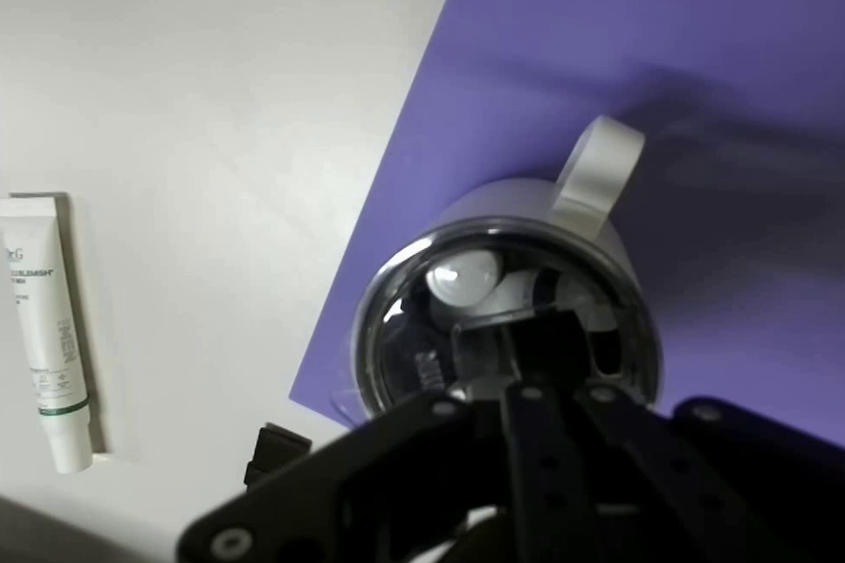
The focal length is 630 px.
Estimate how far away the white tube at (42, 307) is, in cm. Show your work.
Real size ≈ 14.3 cm
Edge pixels: (24, 198), (70, 472)
Size in pixels = √((70 - 24)² + (472 - 198)²) = 278 px
Distance from the camera = focal length × real size / size in pixels = 630 × 14.3 / 278 = 32.4 cm
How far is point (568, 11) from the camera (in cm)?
23.4
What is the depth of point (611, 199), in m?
0.169
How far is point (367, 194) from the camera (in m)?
0.273
